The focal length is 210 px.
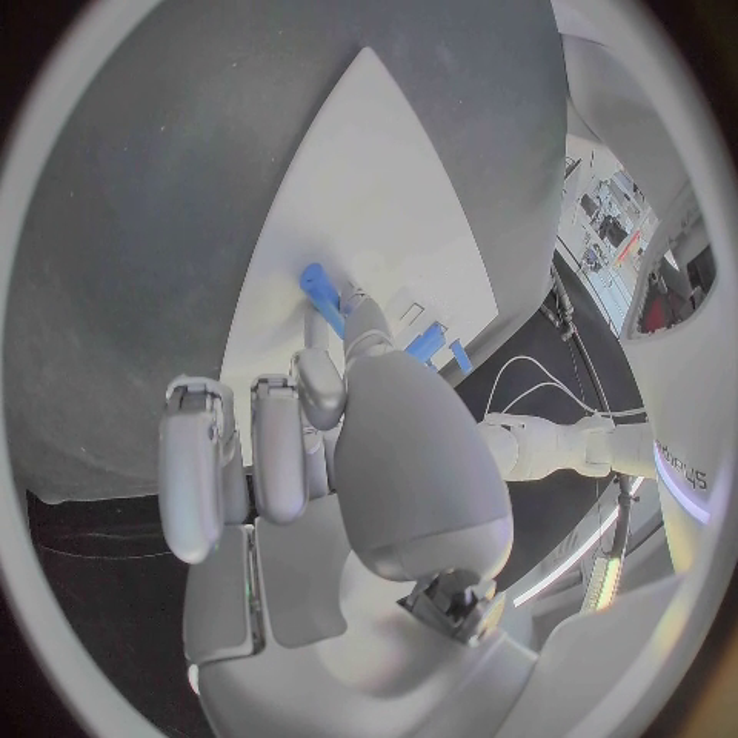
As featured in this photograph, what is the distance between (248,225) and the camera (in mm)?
77

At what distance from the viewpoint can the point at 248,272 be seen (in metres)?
0.090

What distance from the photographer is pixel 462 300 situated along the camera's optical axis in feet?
0.714

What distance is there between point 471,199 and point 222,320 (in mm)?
176

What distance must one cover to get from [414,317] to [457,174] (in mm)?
95

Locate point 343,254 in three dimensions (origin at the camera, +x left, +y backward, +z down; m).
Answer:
(0.010, -0.109, -0.051)

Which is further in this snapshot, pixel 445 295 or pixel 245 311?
pixel 445 295

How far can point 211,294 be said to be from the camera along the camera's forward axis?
0.295 ft

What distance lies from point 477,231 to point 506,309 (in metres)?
0.274

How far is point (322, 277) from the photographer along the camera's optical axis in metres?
0.106

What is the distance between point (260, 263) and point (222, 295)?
0.028 meters

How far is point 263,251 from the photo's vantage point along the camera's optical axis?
0.086 meters

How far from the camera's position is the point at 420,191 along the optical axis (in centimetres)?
9.8

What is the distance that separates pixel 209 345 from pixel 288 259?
69 millimetres

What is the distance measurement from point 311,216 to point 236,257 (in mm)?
40

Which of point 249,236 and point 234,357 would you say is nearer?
point 249,236

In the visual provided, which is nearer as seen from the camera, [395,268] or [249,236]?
[249,236]

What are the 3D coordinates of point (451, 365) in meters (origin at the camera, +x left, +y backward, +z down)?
(-0.199, -0.435, -0.006)

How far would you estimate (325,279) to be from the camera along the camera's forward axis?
10.8cm

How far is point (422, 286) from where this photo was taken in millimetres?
164

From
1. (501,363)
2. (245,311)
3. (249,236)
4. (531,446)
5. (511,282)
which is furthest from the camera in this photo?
(501,363)

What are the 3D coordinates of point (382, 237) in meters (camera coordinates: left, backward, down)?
(-0.012, -0.111, -0.061)

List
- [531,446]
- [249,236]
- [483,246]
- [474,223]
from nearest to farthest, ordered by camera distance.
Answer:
[249,236] < [474,223] < [483,246] < [531,446]
